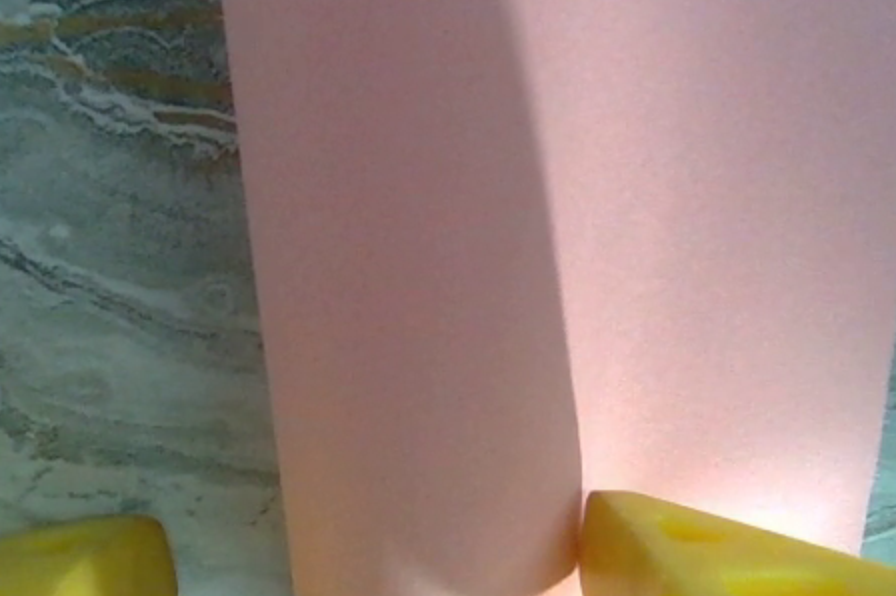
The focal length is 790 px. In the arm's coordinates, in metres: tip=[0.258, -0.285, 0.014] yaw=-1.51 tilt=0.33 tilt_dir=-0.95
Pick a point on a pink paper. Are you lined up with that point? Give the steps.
Pink paper: at (585, 33)
Spot straight below the gripper: (358, 538)
Error right in the picture ≈ 0.025 m
Error up in the picture ≈ 0.058 m
Picture right, in the arm's axes = (cos(yaw), sin(yaw)) = (cos(-1.51), sin(-1.51)) = (0.061, -0.998)
Picture up, in the arm's axes = (-sin(yaw), cos(yaw)) = (0.998, 0.061)
Move = error right × picture right + error up × picture up = 0.025 × (0.061, -0.998) + 0.058 × (0.998, 0.061) = (0.059, -0.021) m
Target = tip + move = (0.258, -0.285) + (0.059, -0.021) = (0.317, -0.306) m
Length of the move = √(0.059² + (-0.021)²) = 0.063 m
Lined up (within 0.02 m)? 0.063 ≥ 0.02, so no
